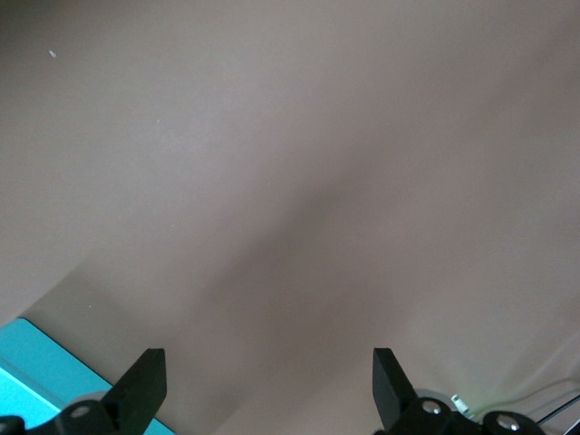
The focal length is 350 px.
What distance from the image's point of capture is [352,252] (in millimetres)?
570

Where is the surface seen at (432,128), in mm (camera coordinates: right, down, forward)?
(222, -148, 555)

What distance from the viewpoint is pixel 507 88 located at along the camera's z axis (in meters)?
0.565

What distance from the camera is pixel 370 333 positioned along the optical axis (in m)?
0.602

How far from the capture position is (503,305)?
64.1cm

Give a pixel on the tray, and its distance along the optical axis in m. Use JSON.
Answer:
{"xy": [35, 362], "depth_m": 0.445}

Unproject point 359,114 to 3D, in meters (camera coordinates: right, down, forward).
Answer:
(0.101, -0.162, 0.531)

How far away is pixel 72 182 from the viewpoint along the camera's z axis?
1.569 ft

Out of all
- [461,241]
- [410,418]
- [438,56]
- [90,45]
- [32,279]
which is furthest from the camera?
[461,241]

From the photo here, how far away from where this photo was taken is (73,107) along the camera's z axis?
0.462 m

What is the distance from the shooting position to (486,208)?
0.598 m

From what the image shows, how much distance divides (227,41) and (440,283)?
1.684ft

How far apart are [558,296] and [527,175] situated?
9.86 inches

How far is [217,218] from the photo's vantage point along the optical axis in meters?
0.522

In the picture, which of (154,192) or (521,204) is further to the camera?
(521,204)

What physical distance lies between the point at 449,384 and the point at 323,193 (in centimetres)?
44.1

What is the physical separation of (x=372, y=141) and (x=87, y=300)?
1.596 ft

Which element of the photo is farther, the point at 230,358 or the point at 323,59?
the point at 230,358
